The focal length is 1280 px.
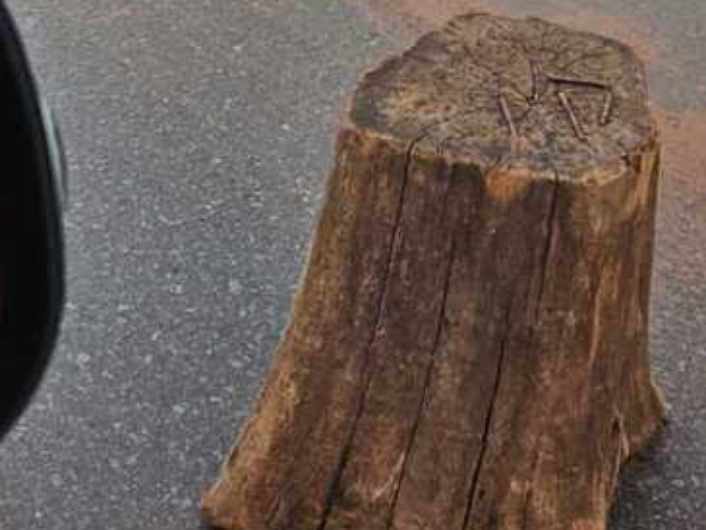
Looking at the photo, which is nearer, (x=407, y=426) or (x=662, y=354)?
(x=407, y=426)

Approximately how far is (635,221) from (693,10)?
242 centimetres

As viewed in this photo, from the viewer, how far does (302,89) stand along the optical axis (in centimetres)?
330

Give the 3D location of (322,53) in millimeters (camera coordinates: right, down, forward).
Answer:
(-85, -578, 3490)

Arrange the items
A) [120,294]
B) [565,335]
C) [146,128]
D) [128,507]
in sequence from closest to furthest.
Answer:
[565,335], [128,507], [120,294], [146,128]

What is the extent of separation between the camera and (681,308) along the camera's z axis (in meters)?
2.69

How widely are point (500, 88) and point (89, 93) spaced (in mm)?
1575

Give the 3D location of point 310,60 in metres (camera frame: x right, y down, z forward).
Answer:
(-0.11, -0.55, 3.44)

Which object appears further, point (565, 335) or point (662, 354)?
point (662, 354)

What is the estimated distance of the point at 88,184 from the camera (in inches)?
113

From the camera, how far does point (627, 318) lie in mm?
1927

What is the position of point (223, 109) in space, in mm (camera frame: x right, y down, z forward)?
(-323, -388, 3179)

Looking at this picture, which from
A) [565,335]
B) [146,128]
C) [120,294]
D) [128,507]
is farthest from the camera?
[146,128]

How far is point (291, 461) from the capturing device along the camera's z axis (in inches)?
76.8

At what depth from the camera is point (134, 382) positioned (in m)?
2.35

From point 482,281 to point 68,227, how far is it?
127 cm

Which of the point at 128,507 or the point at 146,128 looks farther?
the point at 146,128

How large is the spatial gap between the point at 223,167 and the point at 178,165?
0.34ft

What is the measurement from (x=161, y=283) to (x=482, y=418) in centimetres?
96

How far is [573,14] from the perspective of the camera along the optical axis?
3839 millimetres

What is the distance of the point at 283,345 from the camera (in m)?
1.91

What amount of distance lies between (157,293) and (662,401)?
0.99m

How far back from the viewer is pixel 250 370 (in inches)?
94.0
